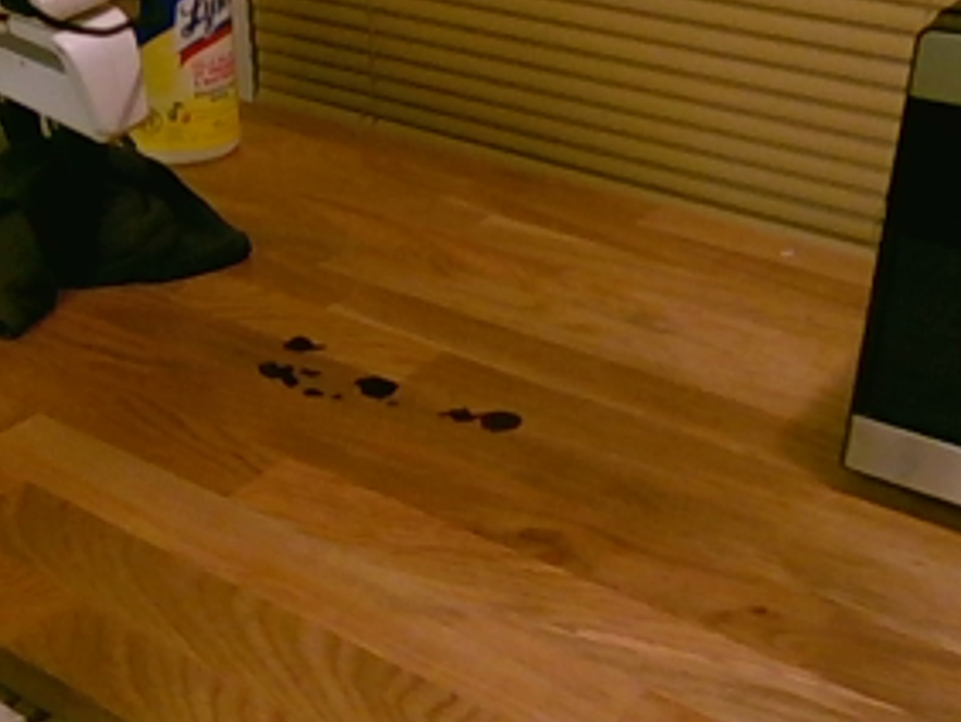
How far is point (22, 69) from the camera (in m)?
0.85
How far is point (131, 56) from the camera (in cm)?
81.6
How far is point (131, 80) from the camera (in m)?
0.82
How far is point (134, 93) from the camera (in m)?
0.83
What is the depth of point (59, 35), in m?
0.79
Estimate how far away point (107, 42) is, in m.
0.80
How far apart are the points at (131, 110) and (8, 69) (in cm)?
10.1
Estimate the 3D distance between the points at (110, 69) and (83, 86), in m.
0.02
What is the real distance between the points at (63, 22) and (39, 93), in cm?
7.8
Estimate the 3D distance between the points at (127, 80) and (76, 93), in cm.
3.2
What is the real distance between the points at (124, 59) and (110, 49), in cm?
1.1
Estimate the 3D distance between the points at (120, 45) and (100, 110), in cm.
4.0
